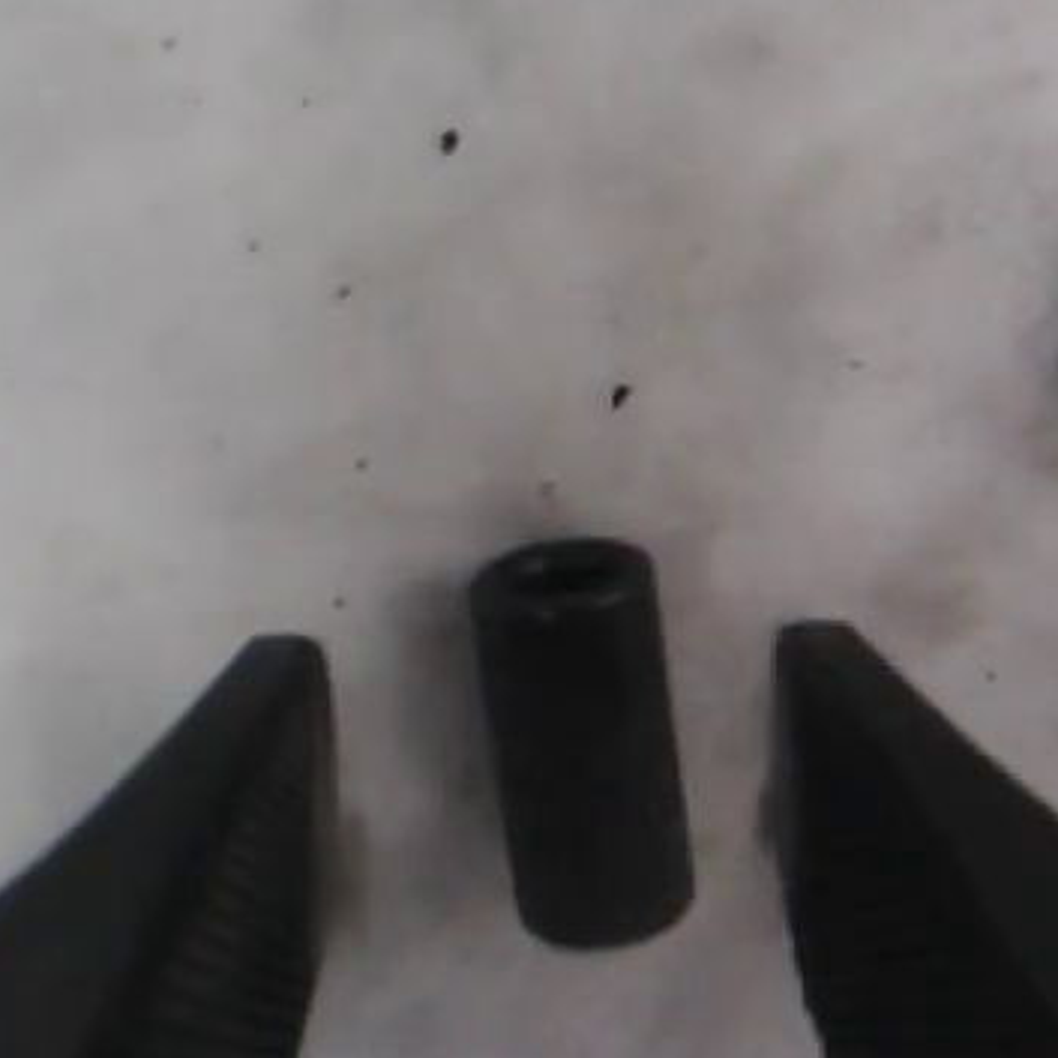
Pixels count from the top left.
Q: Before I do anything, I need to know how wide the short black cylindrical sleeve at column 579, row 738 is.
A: 1.7 cm
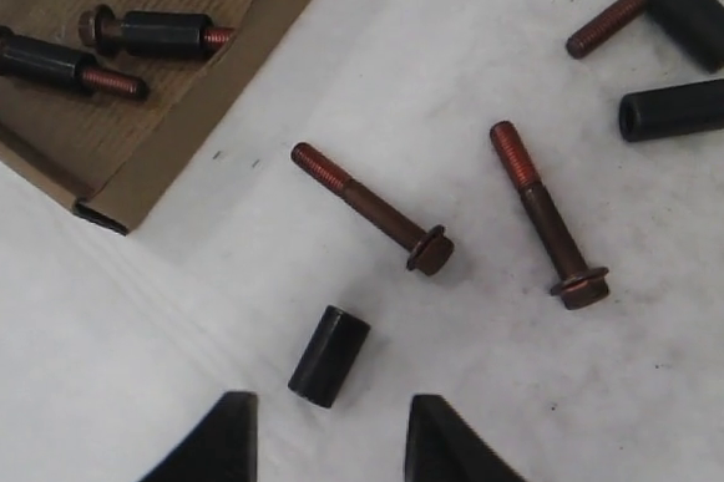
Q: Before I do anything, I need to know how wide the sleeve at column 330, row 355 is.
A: 1.8 cm
